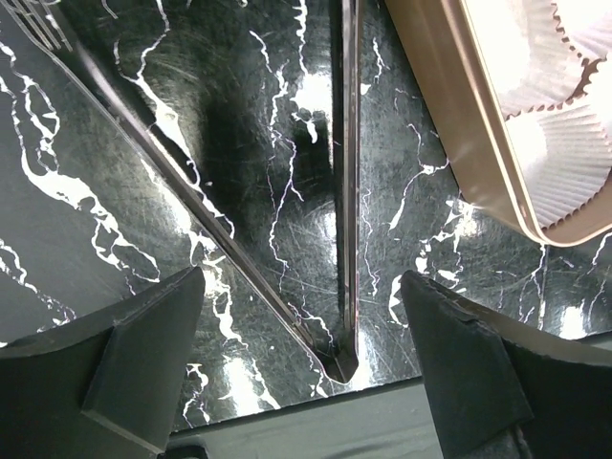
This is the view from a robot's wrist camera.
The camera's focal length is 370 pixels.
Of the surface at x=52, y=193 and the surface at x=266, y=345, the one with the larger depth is the surface at x=266, y=345.
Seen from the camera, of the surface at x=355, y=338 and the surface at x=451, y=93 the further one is the surface at x=355, y=338.
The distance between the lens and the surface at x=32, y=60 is 16 centimeters.
